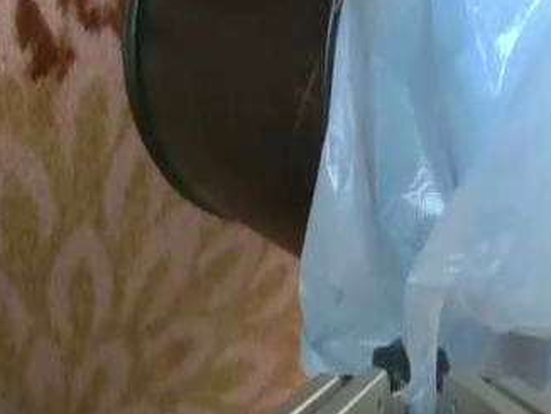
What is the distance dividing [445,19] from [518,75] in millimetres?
40

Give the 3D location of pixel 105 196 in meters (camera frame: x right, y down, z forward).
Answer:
(-0.124, -0.007, 0.445)

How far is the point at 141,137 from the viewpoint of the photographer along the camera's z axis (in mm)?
449

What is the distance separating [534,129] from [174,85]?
0.792 feet

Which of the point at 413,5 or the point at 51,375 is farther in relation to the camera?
the point at 51,375

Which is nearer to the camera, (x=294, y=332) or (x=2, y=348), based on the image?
(x=2, y=348)

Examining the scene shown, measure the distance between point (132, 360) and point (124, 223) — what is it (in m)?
0.088

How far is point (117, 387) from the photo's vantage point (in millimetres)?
480

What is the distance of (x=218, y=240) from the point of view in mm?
501

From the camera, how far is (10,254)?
42.1 cm

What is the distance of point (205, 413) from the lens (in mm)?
526

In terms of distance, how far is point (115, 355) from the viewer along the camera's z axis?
1.553 feet

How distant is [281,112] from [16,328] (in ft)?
0.866

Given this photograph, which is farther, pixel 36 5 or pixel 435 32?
pixel 36 5

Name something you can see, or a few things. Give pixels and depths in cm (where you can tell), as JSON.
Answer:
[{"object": "garbage bag", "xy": [509, 137]}, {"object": "trash bin", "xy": [237, 54], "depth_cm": 30.0}]

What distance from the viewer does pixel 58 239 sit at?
0.435 metres

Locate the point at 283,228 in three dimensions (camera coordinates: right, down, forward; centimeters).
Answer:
(0.6, 0.9, 31.5)

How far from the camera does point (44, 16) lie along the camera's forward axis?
401 millimetres
